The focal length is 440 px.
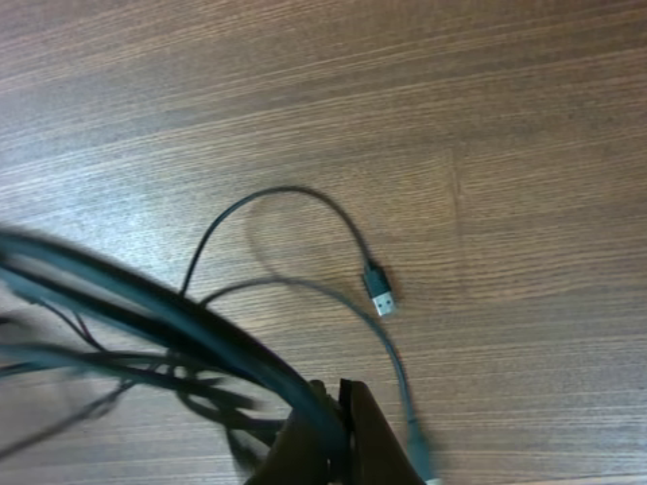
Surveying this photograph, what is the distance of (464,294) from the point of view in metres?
0.277

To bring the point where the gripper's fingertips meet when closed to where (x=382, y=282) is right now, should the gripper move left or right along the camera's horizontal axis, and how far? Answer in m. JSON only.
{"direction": "right", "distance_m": 0.035}

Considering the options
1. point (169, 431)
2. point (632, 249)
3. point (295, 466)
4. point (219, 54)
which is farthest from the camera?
point (169, 431)

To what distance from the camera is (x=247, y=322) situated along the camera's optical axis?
30.6 centimetres

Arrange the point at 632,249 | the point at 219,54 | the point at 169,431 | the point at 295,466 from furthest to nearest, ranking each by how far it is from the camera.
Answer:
1. the point at 169,431
2. the point at 219,54
3. the point at 632,249
4. the point at 295,466

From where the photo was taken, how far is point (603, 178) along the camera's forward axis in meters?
0.259

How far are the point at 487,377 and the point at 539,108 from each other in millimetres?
173

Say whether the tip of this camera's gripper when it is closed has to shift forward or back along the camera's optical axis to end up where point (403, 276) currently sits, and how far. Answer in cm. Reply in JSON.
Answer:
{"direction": "forward", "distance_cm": 18.9}

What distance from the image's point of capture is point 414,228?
0.281 metres

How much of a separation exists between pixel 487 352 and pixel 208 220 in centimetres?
20.6

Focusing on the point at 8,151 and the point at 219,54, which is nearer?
the point at 219,54

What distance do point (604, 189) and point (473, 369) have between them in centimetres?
13.8

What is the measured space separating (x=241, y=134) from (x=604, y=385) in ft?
0.934

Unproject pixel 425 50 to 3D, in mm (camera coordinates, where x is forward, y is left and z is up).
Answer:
(275, -65, 122)

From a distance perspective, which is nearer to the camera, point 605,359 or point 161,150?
point 605,359

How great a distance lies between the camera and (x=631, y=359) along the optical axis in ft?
0.855

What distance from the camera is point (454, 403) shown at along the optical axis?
11.10 inches

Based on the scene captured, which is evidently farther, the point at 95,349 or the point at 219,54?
the point at 95,349

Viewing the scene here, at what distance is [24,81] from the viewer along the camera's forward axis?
329 millimetres

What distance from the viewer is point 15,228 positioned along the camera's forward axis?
337mm

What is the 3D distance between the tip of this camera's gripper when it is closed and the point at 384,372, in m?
0.205

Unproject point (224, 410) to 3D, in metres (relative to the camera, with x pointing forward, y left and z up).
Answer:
(0.310, 0.070, -0.118)

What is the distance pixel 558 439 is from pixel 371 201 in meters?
0.193

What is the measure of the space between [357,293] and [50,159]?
24.8 cm

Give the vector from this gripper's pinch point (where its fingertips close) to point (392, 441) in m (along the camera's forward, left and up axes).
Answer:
(-0.029, -0.008, 0.004)

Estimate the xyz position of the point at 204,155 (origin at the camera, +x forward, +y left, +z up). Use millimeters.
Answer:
(306, 82, 60)

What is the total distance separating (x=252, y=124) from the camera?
0.978 feet
